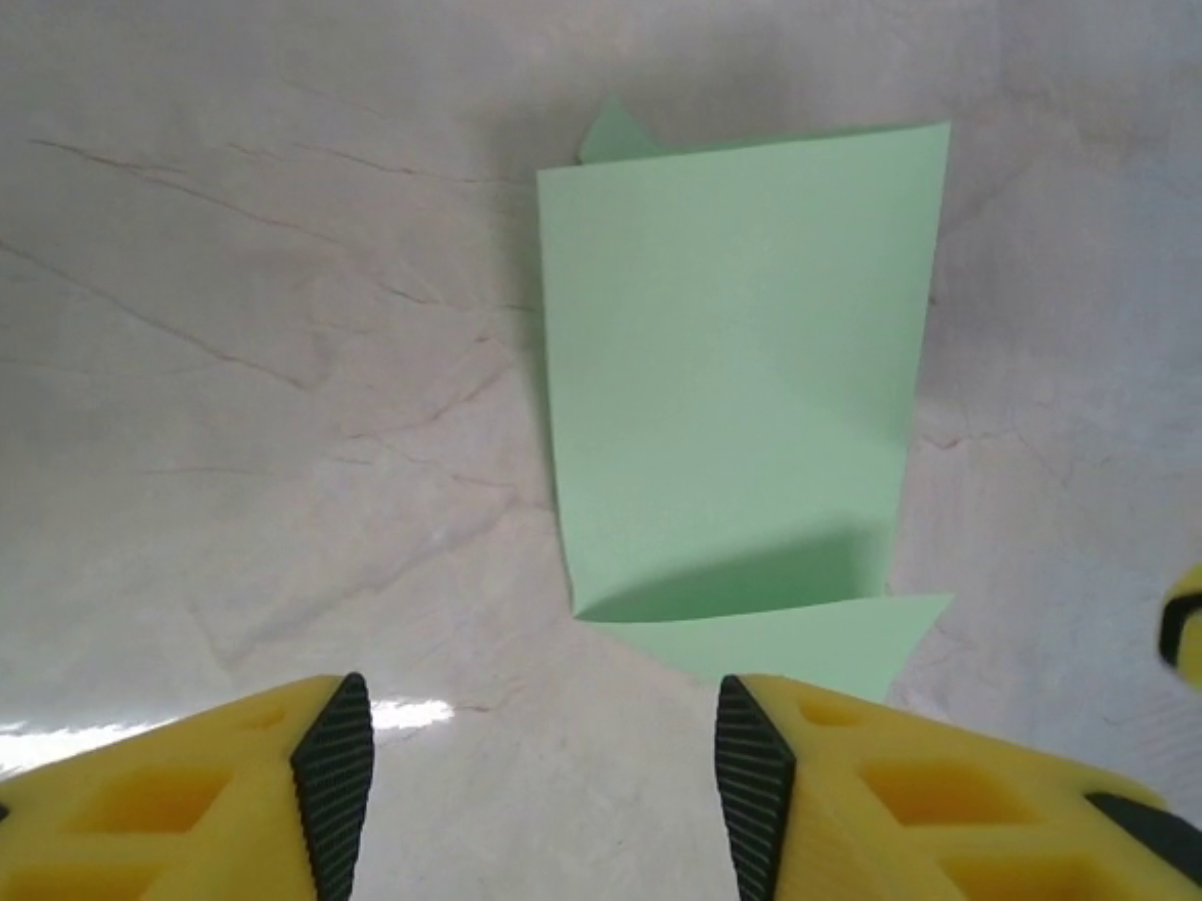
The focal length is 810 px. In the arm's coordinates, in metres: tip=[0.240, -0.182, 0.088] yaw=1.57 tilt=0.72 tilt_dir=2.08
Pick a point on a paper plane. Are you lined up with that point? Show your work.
Paper plane: at (742, 369)
Spot straight below the gripper: (304, 565)
Error right in the image ≈ 0.099 m
Error up in the image ≈ 0.032 m
Image right, in the arm's axes = (cos(yaw), sin(yaw)) = (cos(1.57), sin(1.57)) = (0.001, 1.000)
Image up, in the arm's axes = (-sin(yaw), cos(yaw)) = (-1.000, 0.001)
Move = error right × image right + error up × image up = 0.099 × (0.001, 1.000) + 0.032 × (-1.000, 0.001) = (-0.032, 0.099) m
New position = tip + move = (0.240, -0.182) + (-0.032, 0.099) = (0.208, -0.083) m
Distance to move = √((-0.032)² + 0.099²) = 0.104 m
Lined up (within 0.02 m)? 0.104 ≥ 0.02, so no
